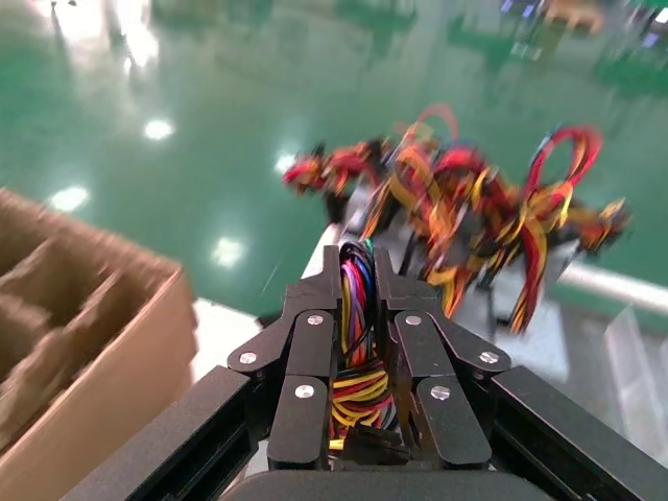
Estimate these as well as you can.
Question: distance camera the surface at (174, 240)
Answer: The surface at (174, 240) sits about 1.87 meters away.

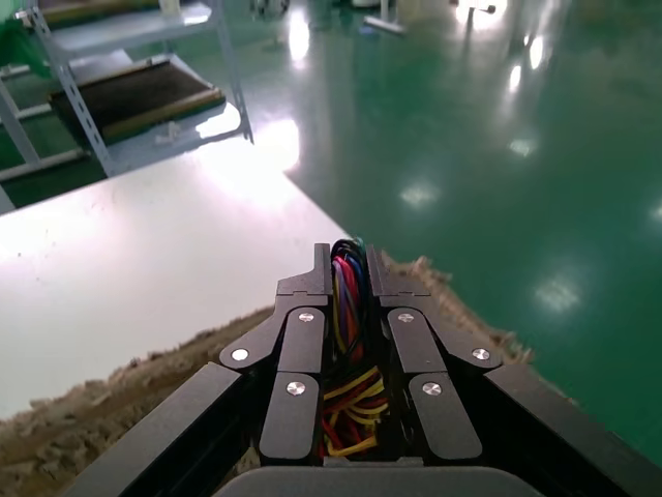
Question: distance camera the surface at (652, 99)
Answer: The surface at (652, 99) sits about 2.23 meters away.

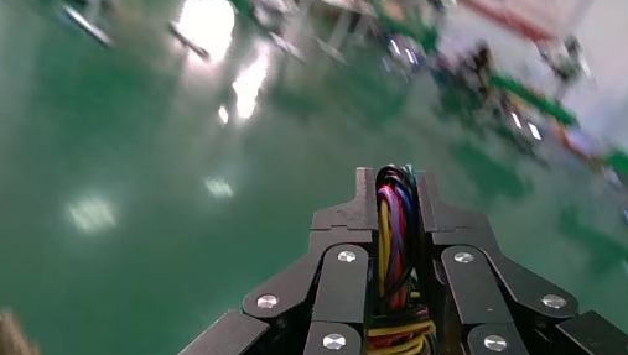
Question: distance camera the surface at (126, 161)
Answer: The surface at (126, 161) sits about 2.70 meters away.

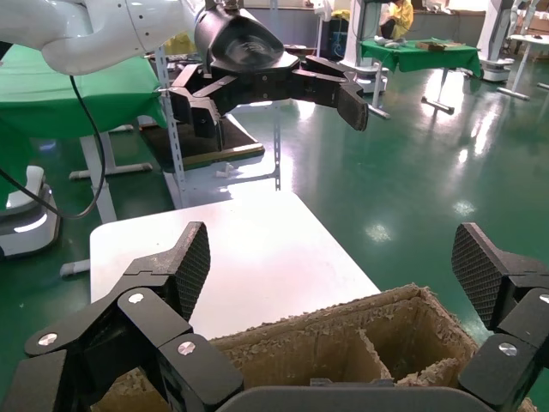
Question: distance camera the surface at (304, 347)
Answer: The surface at (304, 347) sits about 0.42 meters away.

